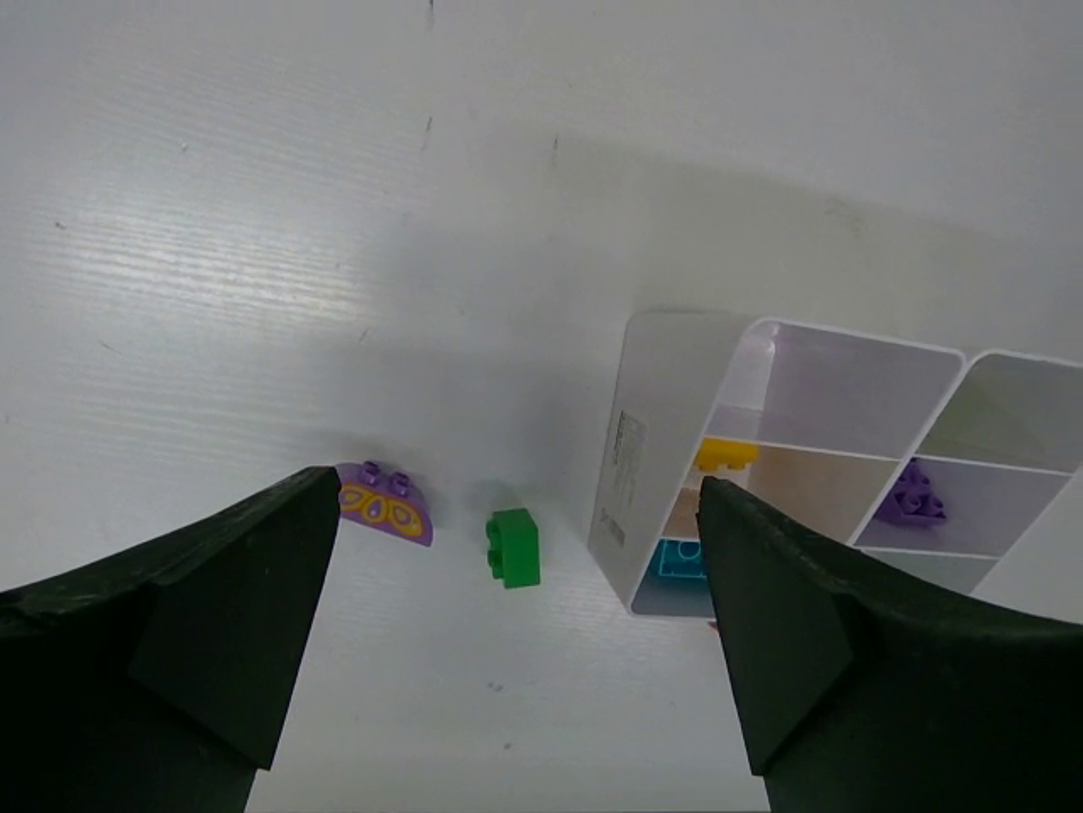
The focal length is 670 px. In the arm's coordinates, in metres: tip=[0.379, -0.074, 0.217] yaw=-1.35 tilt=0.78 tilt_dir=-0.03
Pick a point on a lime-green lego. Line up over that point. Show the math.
Lime-green lego: pixel (510, 529)
Going straight down, the gripper lands at: (437, 392)
Offset right in the image ≈ 0.034 m
Offset up in the image ≈ -0.067 m
Image right, in the arm's axes = (cos(yaw), sin(yaw)) = (cos(-1.35), sin(-1.35)) = (0.219, -0.976)
Image up, in the arm's axes = (-sin(yaw), cos(yaw)) = (0.976, 0.219)
Move = offset right × image right + offset up × image up = 0.034 × (0.219, -0.976) + (-0.067) × (0.976, 0.219) = (-0.058, -0.048) m
Target = tip + move = (0.379, -0.074) + (-0.058, -0.048) = (0.321, -0.122) m
Distance to move = √((-0.058)² + (-0.048)²) = 0.075 m
Lined up to begin with (within 0.02 m)? 0.075 ≥ 0.02, so no
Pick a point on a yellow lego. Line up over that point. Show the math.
Yellow lego: pixel (735, 456)
Going straight down, the gripper lands at: (437, 392)
Offset right in the image ≈ 0.166 m
Offset up in the image ≈ -0.037 m
Image right, in the arm's axes = (cos(yaw), sin(yaw)) = (cos(-1.35), sin(-1.35)) = (0.219, -0.976)
Image up, in the arm's axes = (-sin(yaw), cos(yaw)) = (0.976, 0.219)
Move = offset right × image right + offset up × image up = 0.166 × (0.219, -0.976) + (-0.037) × (0.976, 0.219) = (0.000, -0.170) m
Target = tip + move = (0.379, -0.074) + (0.000, -0.170) = (0.379, -0.244) m
Distance to move = √(0.000² + (-0.170)²) = 0.170 m
Lined up to begin with (within 0.02 m)? 0.170 ≥ 0.02, so no
